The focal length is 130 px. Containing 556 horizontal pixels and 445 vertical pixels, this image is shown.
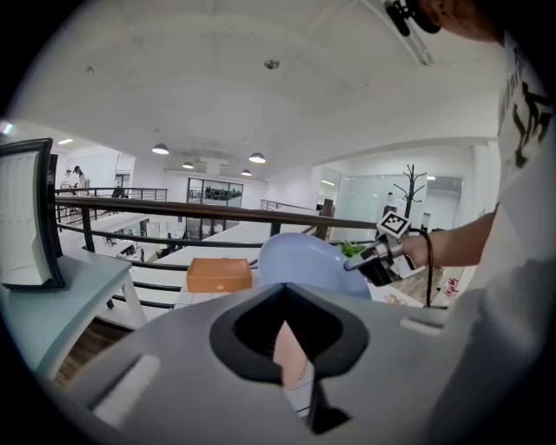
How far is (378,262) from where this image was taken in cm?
27.0

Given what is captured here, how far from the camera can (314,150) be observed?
2.98 meters

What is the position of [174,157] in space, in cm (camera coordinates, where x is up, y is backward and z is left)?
(295.6, -476.4, 499.9)

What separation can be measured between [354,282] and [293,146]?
444.8 centimetres

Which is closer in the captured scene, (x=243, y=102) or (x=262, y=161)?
(x=243, y=102)

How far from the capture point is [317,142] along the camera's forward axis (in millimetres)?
2878

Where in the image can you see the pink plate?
(292, 361)

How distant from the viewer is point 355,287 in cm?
28.6

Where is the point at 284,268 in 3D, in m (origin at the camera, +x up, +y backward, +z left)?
(-0.095, -0.252, -0.007)

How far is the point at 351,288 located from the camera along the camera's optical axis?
288 mm

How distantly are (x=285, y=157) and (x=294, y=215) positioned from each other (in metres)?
4.16

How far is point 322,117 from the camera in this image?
8.652 ft

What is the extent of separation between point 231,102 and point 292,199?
11.546 ft

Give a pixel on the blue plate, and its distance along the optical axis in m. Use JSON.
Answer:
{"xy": [300, 260], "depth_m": 0.290}

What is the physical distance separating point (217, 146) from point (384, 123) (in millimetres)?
6004

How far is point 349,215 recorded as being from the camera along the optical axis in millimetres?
4230

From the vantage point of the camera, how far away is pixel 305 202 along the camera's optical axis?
3920 millimetres

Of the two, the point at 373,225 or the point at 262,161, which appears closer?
the point at 373,225

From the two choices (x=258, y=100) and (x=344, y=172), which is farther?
(x=344, y=172)
